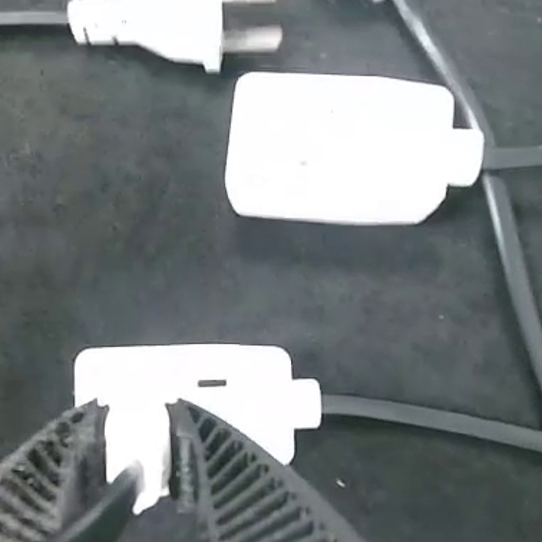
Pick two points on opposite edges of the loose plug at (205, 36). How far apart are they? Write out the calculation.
Physical size ≈ 5.4 cm
Endpoints: (73, 36), (280, 36)
Apparent size = 280 − 73 = 207 px
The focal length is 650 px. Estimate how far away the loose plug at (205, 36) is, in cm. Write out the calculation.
Distance = focal length × physical size ÷ apparent size = 650 × 5.4 ÷ 207 = 17.0 cm
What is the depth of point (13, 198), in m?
0.177
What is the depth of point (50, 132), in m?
0.177
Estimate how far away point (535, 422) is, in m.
0.158
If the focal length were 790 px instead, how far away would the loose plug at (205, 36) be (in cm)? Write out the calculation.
Distance = focal length × physical size ÷ apparent size = 790 × 5.4 ÷ 207 = 20.6 cm
